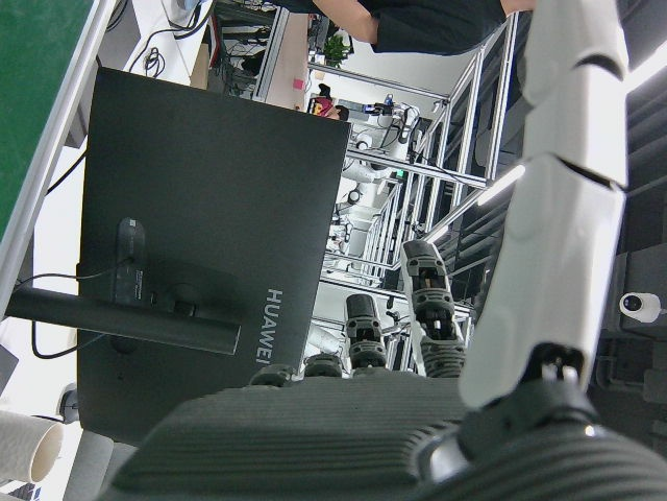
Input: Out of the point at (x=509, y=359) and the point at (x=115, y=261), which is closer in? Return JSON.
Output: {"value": "point at (x=509, y=359)"}
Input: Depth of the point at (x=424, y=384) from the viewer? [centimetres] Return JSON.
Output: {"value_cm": 11.3}
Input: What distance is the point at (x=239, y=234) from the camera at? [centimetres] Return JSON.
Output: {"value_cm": 58.8}
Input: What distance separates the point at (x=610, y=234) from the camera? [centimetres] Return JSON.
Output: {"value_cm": 8.0}
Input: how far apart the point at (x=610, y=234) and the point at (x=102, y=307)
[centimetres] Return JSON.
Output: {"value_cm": 56.8}
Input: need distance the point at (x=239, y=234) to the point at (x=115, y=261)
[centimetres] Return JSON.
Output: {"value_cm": 18.0}
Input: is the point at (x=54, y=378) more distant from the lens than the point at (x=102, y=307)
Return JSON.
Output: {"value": true}
